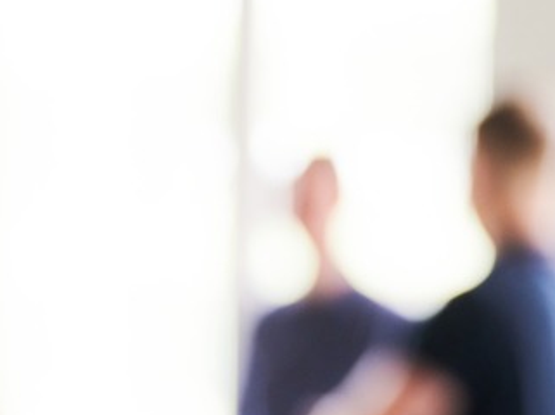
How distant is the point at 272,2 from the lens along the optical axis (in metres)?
4.01

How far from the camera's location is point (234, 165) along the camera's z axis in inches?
159

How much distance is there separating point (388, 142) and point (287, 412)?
82 cm

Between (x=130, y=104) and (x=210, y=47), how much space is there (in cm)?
30

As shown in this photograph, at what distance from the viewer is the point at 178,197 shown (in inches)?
162

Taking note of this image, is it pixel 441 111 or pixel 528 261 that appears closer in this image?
pixel 528 261

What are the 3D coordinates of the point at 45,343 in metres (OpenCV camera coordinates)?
(-0.68, 0.40, 4.27)

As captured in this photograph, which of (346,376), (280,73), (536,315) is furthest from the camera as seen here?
(280,73)

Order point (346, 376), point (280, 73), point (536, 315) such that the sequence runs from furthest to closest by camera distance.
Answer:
point (280, 73)
point (346, 376)
point (536, 315)

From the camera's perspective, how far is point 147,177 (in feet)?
13.7

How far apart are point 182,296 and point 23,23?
100 cm

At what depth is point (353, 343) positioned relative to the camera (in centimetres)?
334

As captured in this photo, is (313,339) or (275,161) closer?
(313,339)

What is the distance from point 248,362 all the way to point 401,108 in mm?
790

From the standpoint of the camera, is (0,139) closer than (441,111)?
No

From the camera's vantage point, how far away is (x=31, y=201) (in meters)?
4.32

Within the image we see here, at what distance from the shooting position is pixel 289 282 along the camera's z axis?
394cm

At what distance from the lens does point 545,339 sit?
7.25ft

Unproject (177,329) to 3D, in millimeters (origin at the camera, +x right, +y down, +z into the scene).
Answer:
(-278, 339, 4088)

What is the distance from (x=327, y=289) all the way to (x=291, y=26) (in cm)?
90

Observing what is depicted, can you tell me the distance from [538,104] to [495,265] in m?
0.32

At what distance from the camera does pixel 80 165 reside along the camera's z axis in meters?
4.26

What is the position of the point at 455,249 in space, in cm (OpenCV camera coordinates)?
(44, 11, 369)
